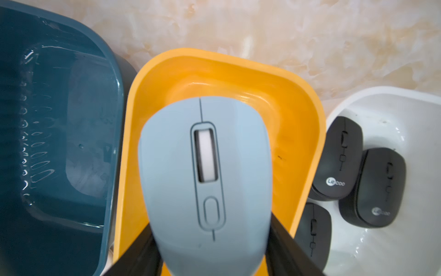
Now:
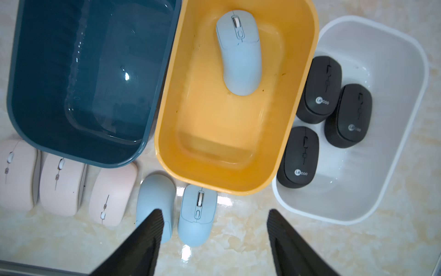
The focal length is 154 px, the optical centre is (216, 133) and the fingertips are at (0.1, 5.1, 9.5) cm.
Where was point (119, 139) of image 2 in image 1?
[90, 226]
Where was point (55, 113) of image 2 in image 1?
[12, 208]
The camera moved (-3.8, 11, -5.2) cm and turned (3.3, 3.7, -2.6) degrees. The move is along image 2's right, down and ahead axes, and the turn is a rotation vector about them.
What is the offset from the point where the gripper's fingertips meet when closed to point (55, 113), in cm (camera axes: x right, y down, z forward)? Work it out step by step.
In image 1: (12, 208)
Lens distortion: small
Without the rotation = (12, 208) rotated by (-3.3, -3.7, 2.6) degrees = (-29, 217)
Parallax in y = 217 - 113 = 104 px
Pixels from centre = 217 - 133 = 84 px
Depth = (focal length · move down - pixels from centre · move ahead) / parallax = (154 · 11 - 84 · (-5.2)) / 104 = (1694 - (-436.8)) / 104 = 2130.8 / 104 = 20.5 cm
Right of the camera ≈ -21.4 cm
Down from the camera ≈ -2.5 cm
From the fingertips = (right, down, depth) - fingertips = (-21.4, -2.5, 20.5) - (0.1, 5.1, 9.5) = (-21.5, -7.6, 11.0) cm
Would the fingertips close on that exact spot? no
